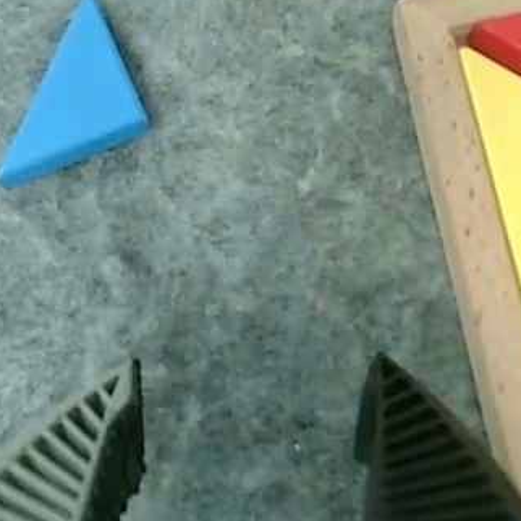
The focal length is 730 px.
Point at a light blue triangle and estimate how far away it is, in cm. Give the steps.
Position in the image: (76, 101)
Opposite edges: (39, 85), (141, 134)
Span in pixels = √((141 - 39)² + (134 - 85)²) = 113 px
Real span ≈ 2.4 cm
Depth = focal length × real span / span in pixels = 730 × 2.4 / 113 = 15.5 cm
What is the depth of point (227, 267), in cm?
14.9
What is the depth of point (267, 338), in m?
0.15
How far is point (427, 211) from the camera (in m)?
0.15
